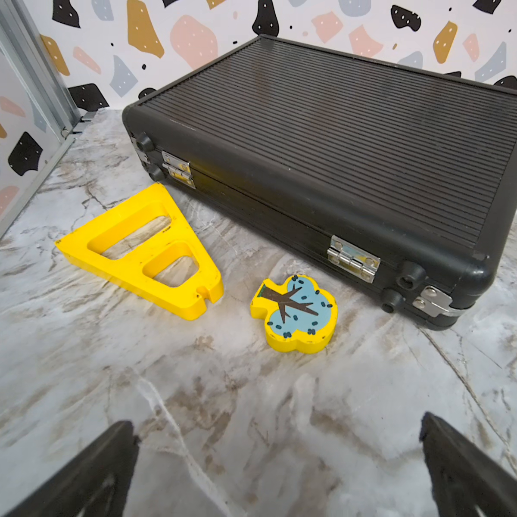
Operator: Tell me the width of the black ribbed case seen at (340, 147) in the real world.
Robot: 289 millimeters
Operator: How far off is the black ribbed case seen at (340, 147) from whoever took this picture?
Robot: 211 millimeters
